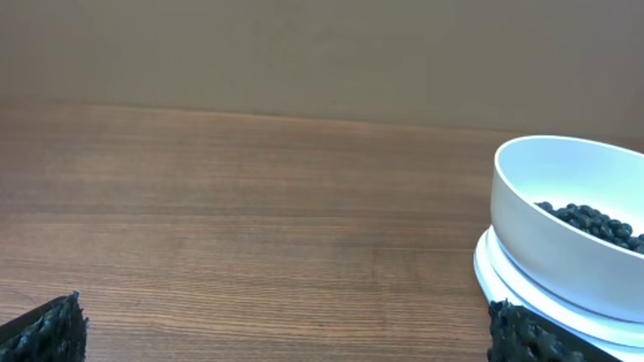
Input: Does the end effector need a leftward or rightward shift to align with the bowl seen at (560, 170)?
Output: right
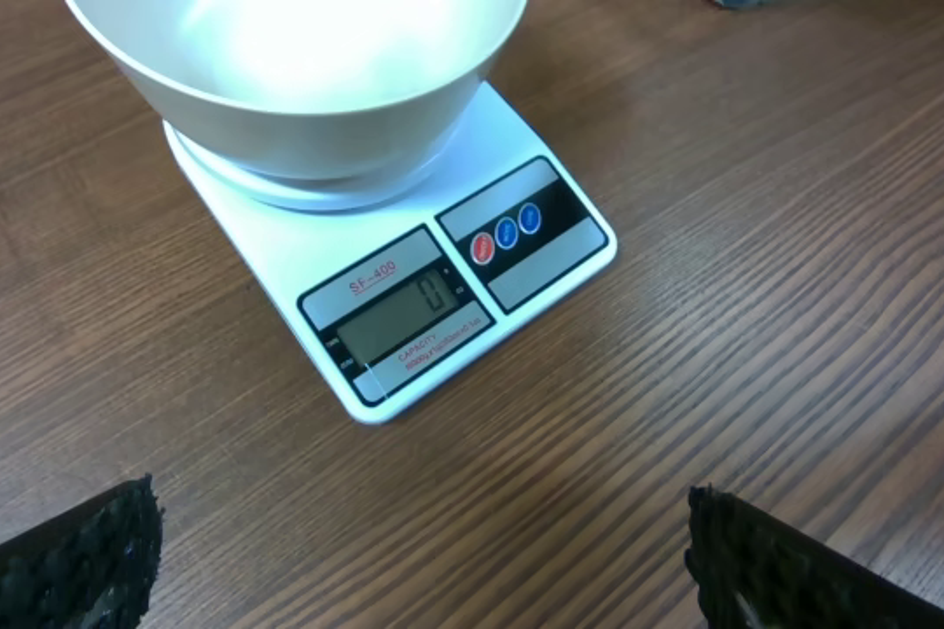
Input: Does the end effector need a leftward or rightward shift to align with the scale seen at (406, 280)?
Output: left
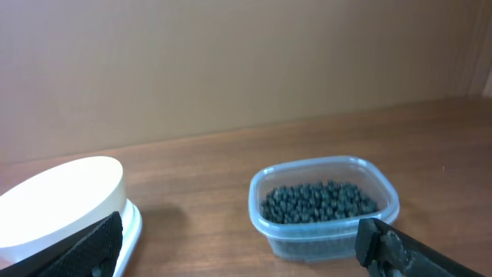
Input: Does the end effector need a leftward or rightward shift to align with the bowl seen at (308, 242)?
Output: right
